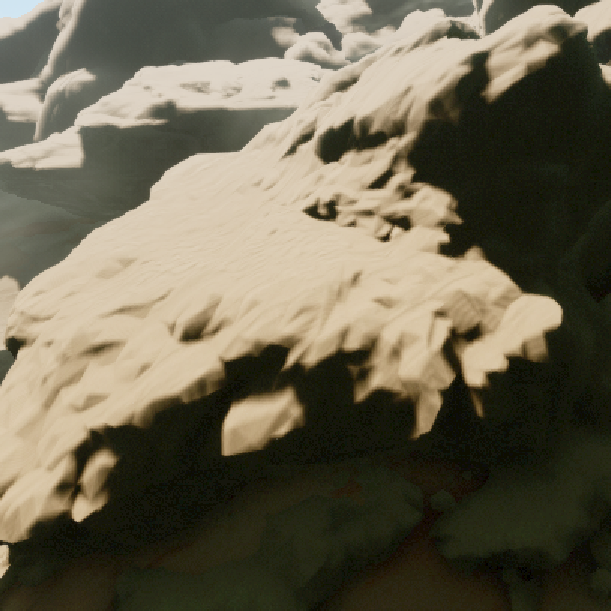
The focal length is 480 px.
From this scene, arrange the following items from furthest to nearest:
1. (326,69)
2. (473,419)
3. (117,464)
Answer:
(326,69), (117,464), (473,419)

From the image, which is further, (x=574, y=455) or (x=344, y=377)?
(x=574, y=455)

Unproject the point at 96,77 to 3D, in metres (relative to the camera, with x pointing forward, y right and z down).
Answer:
(65.94, -28.92, -32.11)

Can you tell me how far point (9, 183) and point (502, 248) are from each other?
4959 centimetres

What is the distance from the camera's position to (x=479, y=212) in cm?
1206

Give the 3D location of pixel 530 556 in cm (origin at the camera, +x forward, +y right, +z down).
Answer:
(1041, 473, 512)

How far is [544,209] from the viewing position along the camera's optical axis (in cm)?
1136

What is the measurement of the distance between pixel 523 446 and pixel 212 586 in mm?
7573

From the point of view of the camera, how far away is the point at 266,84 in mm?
48759

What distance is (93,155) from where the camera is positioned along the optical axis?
149 feet

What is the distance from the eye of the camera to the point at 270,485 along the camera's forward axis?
516 inches

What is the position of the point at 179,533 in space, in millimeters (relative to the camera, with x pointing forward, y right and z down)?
(13155, -3048, 5535)

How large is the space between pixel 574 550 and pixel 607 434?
311 cm

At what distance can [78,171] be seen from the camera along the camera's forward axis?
1777 inches

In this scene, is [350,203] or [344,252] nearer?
[344,252]

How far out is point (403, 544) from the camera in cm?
1151

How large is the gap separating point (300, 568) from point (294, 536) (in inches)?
27.2

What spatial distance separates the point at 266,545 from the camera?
479 inches

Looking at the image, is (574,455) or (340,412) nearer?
(340,412)

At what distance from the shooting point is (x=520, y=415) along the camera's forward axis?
10.1 m

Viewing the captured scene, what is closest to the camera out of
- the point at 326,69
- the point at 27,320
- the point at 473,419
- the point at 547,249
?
the point at 473,419

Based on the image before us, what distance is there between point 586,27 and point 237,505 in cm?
1488

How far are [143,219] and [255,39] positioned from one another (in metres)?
65.1
